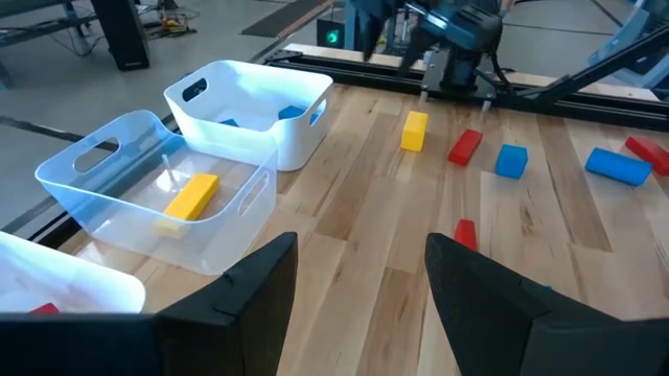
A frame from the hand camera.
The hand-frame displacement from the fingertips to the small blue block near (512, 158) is 0.211 m right, 0.051 m down and 0.319 m forward.
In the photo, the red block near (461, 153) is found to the right of the gripper.
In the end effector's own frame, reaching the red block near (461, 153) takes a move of 0.156 m right, 0.051 m down and 0.349 m forward.
